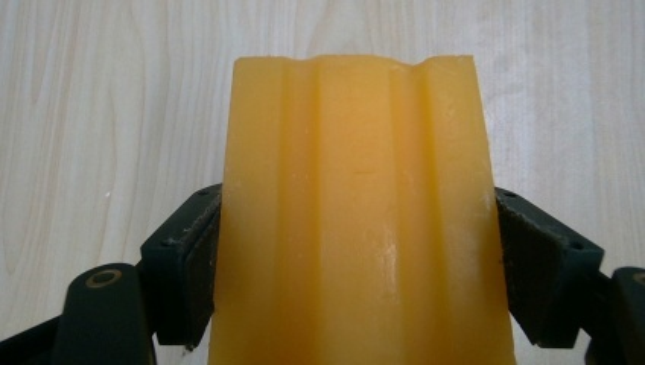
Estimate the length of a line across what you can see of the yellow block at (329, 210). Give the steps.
Physical span ≈ 6.6 cm
Opposite edges: (222, 210), (495, 210)
Apparent span = 495 - 222 = 273 px
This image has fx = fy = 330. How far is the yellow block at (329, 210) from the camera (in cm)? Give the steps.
Depth = focal length * physical span / apparent span = 330 * 6.6 / 273 = 8.0 cm
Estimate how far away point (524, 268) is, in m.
0.07
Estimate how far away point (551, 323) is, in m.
0.07
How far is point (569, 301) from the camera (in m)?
0.07
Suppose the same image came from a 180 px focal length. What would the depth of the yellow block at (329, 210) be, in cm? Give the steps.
Depth = focal length * physical span / apparent span = 180 * 6.6 / 273 = 4.4 cm
